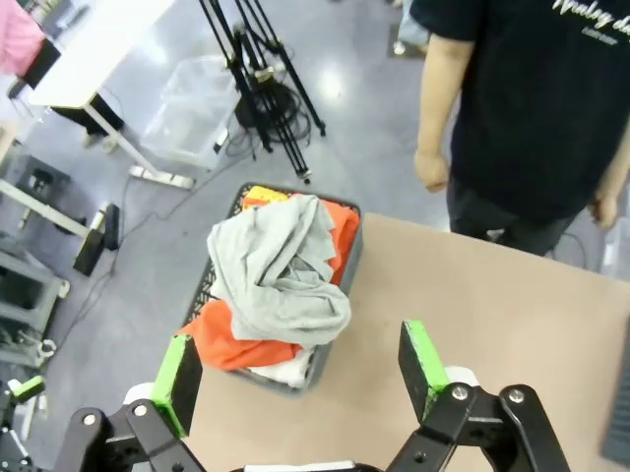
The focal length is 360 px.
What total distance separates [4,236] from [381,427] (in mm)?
2834

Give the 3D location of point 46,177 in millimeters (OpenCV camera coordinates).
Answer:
(-2012, -513, 2129)

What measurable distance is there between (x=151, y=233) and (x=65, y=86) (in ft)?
3.068

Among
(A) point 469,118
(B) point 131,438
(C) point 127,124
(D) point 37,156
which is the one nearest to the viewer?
(B) point 131,438

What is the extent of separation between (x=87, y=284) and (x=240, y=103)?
141.6 centimetres

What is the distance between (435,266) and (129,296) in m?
1.661

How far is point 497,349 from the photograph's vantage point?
531mm

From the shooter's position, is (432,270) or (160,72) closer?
(432,270)

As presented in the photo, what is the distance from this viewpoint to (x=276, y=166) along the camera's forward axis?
5.953 ft

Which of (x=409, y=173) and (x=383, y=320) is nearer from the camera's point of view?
(x=383, y=320)

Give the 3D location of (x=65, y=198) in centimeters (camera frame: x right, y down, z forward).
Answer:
(-180.2, -34.4, 214.3)

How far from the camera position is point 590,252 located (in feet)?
4.377

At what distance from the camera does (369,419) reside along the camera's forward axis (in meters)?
0.539

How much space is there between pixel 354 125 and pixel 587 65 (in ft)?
5.009

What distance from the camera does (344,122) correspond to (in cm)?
182.9

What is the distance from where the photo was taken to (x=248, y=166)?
6.088ft

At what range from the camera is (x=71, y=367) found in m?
1.658

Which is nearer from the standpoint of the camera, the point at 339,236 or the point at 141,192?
the point at 339,236

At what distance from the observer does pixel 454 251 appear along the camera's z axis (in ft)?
1.986

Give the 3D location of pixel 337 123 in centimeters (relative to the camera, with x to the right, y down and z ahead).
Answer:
(11.9, -65.1, 183.5)

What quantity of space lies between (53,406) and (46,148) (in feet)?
7.144

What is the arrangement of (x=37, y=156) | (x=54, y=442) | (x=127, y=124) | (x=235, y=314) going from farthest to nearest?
(x=37, y=156), (x=127, y=124), (x=54, y=442), (x=235, y=314)

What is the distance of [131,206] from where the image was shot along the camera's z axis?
6.373ft
